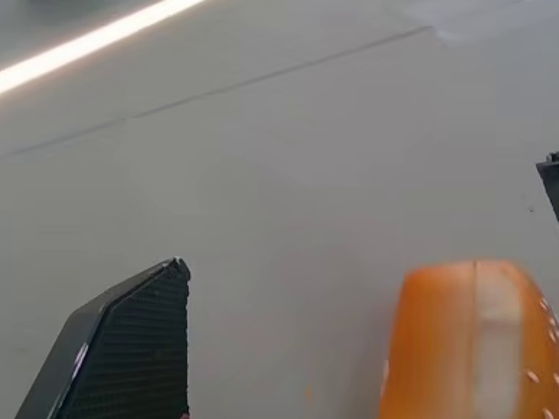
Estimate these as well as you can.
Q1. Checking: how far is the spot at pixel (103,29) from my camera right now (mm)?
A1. It's roughly 391 mm from the lens.

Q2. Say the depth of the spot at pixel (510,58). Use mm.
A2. 314 mm or so.

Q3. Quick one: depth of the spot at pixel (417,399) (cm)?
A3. Roughly 14.1 cm.

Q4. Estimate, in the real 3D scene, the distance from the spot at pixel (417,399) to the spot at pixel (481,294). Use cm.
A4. About 3.5 cm, straight-line.

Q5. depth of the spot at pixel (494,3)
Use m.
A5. Roughly 0.365 m.

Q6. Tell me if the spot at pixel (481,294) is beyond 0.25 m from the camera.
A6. Nope

